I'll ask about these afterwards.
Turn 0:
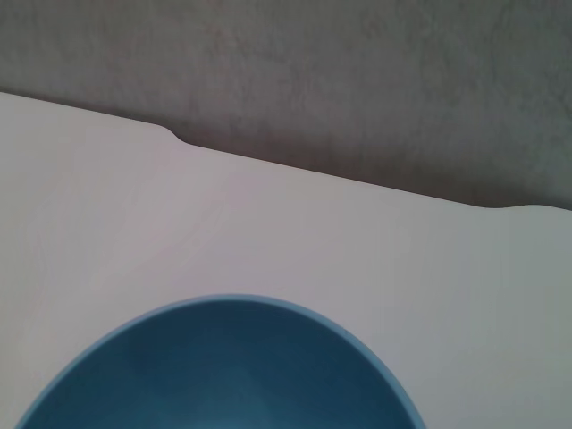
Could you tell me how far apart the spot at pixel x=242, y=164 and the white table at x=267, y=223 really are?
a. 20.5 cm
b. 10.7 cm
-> b. 10.7 cm
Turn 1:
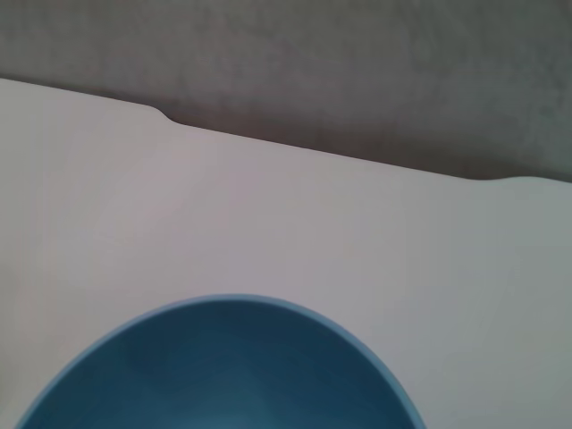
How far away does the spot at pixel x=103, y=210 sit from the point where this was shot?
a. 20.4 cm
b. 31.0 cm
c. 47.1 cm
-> c. 47.1 cm
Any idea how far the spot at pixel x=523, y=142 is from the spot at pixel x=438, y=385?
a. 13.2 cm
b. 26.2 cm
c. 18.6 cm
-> b. 26.2 cm
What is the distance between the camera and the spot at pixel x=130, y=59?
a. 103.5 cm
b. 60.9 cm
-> b. 60.9 cm
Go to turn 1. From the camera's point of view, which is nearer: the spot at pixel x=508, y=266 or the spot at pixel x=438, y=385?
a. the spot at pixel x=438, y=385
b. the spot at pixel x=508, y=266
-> a. the spot at pixel x=438, y=385
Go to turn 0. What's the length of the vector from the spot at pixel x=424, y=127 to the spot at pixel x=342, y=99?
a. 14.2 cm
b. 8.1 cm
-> b. 8.1 cm
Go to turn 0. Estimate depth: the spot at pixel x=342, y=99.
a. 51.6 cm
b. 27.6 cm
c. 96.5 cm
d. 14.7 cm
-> a. 51.6 cm
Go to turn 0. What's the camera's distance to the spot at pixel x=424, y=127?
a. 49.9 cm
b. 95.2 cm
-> a. 49.9 cm
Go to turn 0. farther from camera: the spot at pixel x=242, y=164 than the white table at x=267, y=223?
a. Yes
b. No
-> a. Yes
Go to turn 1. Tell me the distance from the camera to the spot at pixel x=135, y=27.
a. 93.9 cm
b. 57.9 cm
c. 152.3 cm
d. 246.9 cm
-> b. 57.9 cm
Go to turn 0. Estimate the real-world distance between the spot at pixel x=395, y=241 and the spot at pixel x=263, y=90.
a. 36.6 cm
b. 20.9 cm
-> b. 20.9 cm
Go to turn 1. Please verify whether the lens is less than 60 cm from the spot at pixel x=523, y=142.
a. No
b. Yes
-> b. Yes
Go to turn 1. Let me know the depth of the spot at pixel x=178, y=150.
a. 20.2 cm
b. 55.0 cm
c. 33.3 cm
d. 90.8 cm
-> b. 55.0 cm
